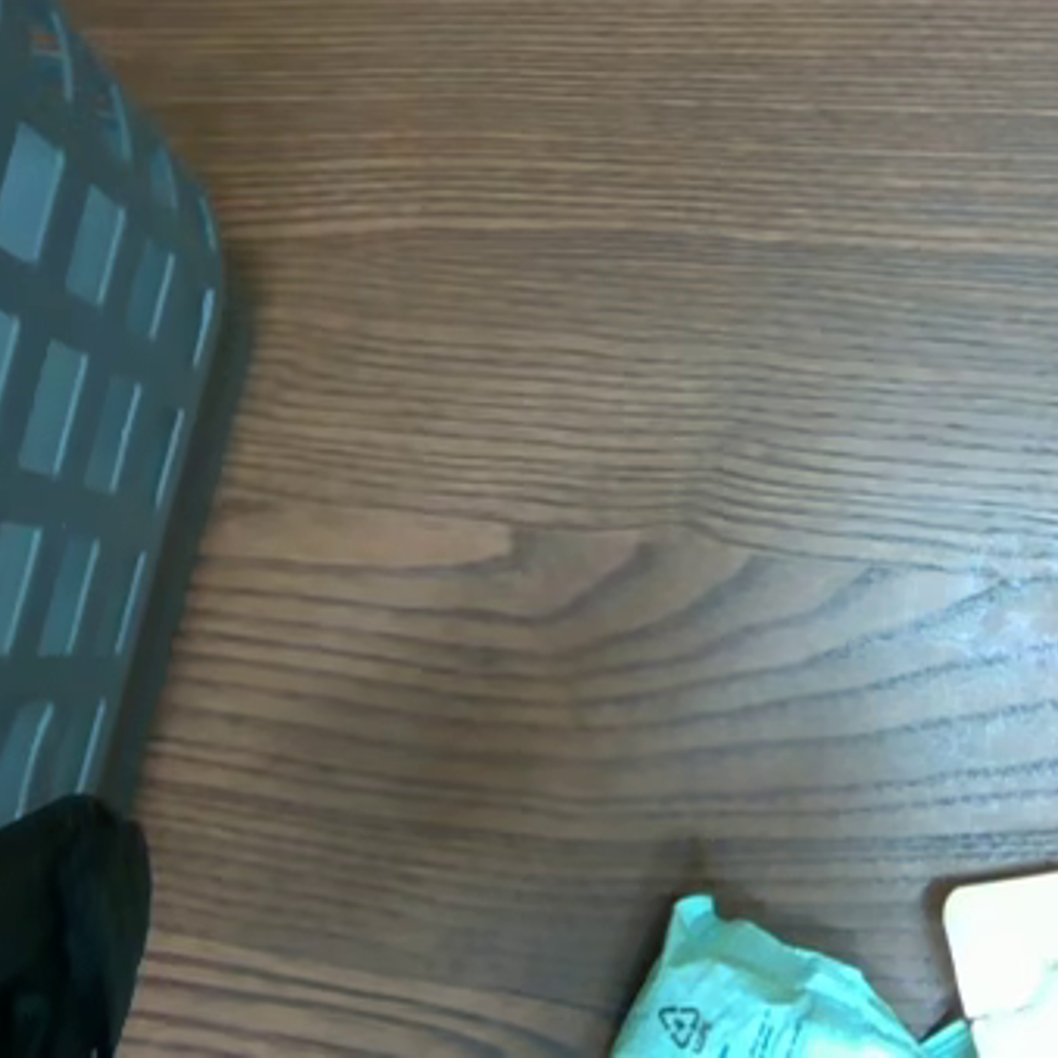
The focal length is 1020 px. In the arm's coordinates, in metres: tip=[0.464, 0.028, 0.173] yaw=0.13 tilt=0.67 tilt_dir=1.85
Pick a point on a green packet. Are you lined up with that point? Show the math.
Green packet: pixel (750, 997)
Where the gripper would land if lowered straight down: (697, 764)
Offset right in the image ≈ 0.013 m
Offset up in the image ≈ -0.051 m
Image right, in the arm's axes = (cos(yaw), sin(yaw)) = (cos(0.13), sin(0.13)) = (0.992, 0.130)
Image up, in the arm's axes = (-sin(yaw), cos(yaw)) = (-0.130, 0.992)
Move = offset right * image right + offset up * image up = 0.013 * (0.992, 0.130) + (-0.051) * (-0.130, 0.992) = (0.020, -0.049) m
Target = tip + move = (0.464, 0.028) + (0.020, -0.049) = (0.484, -0.021) m
Length of the move = sqrt(0.020^2 + (-0.049)^2) = 0.053 m
Lined up (within 0.02 m)? 0.053 >= 0.02, so no
